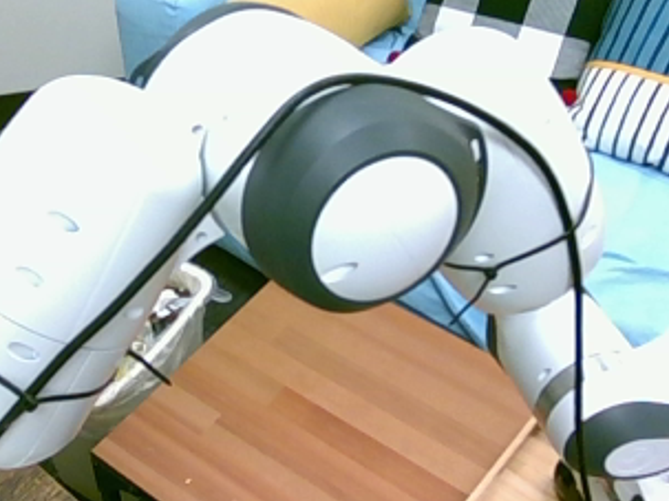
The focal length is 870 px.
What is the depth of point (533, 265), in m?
0.494
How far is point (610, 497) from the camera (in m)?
0.805
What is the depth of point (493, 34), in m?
0.457
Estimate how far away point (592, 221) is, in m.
0.496
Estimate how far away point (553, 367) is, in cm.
68.7
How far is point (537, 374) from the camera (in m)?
0.698
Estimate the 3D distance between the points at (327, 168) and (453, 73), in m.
0.129
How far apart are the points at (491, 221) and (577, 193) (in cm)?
5.3
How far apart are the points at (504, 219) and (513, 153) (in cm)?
3.9
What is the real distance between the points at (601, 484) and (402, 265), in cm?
55.3
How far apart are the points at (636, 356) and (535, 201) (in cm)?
26.4
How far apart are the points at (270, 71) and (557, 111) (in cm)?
16.4
